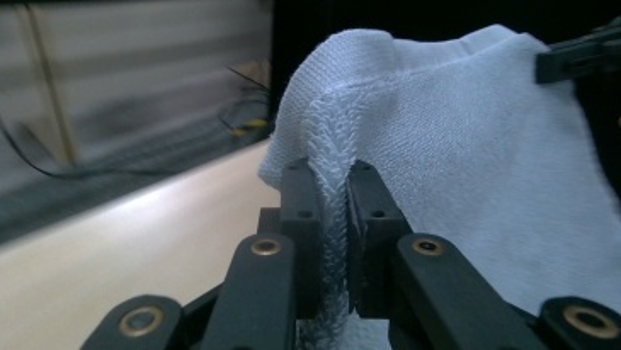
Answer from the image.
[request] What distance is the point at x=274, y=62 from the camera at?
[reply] 1.46 meters
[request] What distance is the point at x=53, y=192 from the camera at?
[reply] 1.26 meters
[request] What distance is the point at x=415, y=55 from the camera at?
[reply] 0.19 meters
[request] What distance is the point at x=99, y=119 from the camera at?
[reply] 1.65 meters
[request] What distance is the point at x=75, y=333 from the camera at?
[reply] 0.29 meters
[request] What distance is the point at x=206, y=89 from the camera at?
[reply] 2.06 meters
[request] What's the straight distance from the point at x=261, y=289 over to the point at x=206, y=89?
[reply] 2.14 meters
